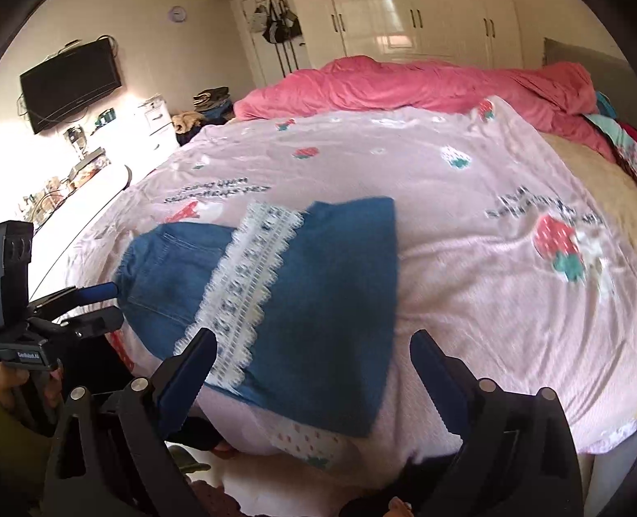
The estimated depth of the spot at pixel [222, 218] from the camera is 14.8 inches.
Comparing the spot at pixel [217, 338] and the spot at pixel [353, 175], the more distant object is the spot at pixel [353, 175].
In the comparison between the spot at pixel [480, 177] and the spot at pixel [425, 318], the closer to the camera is the spot at pixel [425, 318].
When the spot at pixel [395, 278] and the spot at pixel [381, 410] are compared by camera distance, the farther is the spot at pixel [395, 278].
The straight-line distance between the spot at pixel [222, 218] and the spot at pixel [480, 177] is 16.7 inches.
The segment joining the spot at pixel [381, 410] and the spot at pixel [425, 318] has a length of 3.2 inches.
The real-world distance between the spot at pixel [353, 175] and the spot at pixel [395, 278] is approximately 9.4 inches.
